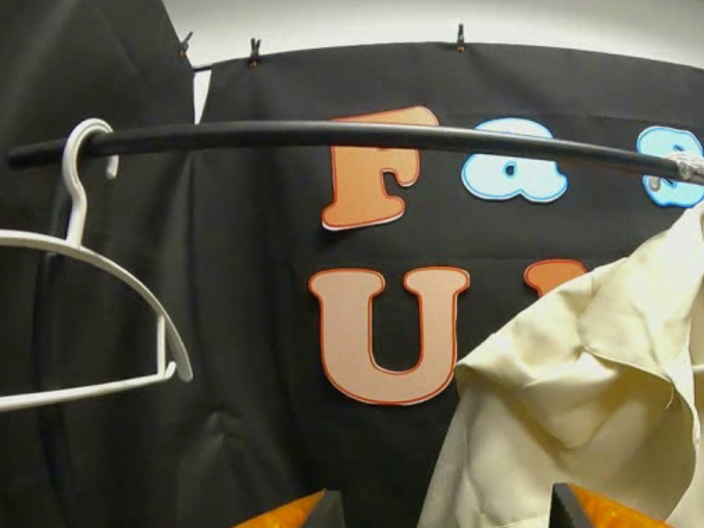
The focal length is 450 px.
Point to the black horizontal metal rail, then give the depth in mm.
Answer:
[449,136], 261 mm

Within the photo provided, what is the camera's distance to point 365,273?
2.802ft

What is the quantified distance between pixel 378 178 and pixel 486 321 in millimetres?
402

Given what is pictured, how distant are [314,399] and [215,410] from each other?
21.8 cm

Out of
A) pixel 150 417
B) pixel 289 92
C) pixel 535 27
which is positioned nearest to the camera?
pixel 150 417

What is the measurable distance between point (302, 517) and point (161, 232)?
85.5 centimetres

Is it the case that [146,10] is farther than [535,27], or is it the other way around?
[535,27]

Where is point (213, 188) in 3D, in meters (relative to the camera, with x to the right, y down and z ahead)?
(-0.332, -0.201, 1.002)

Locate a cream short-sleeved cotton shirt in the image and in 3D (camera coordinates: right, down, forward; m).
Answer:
[672,439], at (0.200, 0.128, 0.208)

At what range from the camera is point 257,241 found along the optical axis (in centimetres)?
96.9

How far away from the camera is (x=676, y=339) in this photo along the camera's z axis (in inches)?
8.63

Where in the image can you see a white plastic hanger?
(703,185)

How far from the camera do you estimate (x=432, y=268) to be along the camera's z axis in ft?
2.709

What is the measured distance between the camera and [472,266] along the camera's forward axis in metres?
0.810

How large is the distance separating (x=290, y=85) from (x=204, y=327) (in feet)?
2.397

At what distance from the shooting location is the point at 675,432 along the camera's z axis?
0.681 ft

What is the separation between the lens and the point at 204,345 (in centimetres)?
89.6

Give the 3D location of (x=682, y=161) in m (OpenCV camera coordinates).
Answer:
(0.251, -0.098, 0.268)

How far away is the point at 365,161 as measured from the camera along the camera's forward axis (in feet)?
3.079

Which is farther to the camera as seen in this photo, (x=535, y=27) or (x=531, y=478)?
(x=535, y=27)
